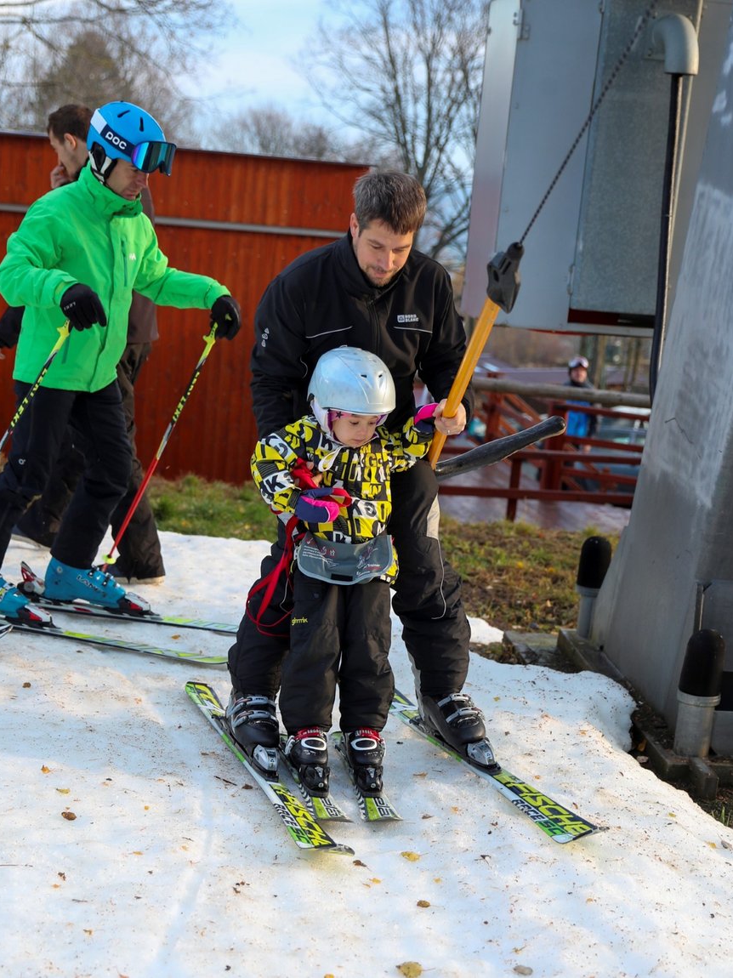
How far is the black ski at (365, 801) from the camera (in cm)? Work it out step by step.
Endpoints: (332, 734), (391, 821)
Physical size: about 32.9 cm
Size in the image = sqrt((391 - 332)^2 + (821 - 734)^2) = 105 px
Focal length: about 1050 px
Depth = focal length * physical size / size in the image = 1050 * 32.9 / 105 = 329.0 cm
